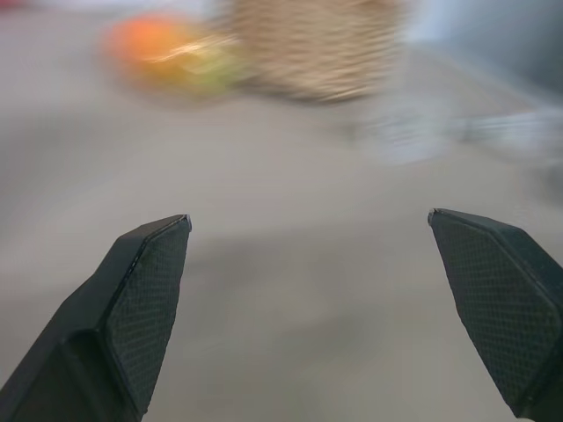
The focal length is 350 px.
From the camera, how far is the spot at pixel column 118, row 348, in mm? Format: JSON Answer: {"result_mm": 60}
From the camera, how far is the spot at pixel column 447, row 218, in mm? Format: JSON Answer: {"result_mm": 96}
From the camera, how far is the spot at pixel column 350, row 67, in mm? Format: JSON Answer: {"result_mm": 334}
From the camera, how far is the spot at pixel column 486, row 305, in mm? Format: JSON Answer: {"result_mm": 76}
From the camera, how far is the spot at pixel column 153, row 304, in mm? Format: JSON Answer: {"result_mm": 75}
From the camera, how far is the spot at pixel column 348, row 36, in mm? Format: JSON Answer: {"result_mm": 319}
